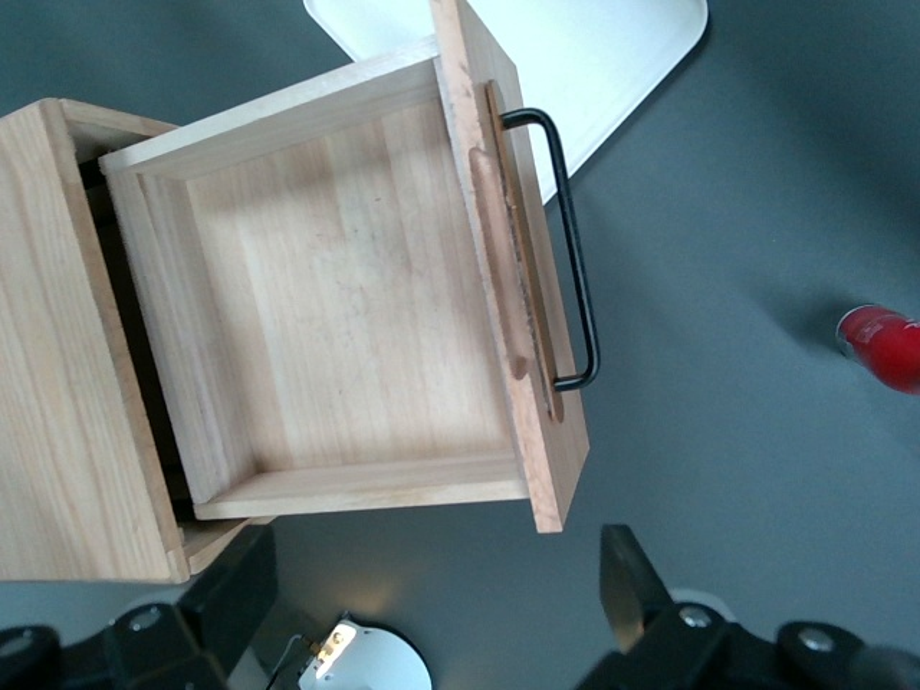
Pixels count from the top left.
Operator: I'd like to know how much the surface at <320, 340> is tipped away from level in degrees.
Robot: 5 deg
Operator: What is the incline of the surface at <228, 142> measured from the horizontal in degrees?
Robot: 87 deg
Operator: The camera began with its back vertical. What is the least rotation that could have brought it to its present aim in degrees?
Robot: 66 deg
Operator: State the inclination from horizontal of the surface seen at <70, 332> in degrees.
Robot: 2 deg
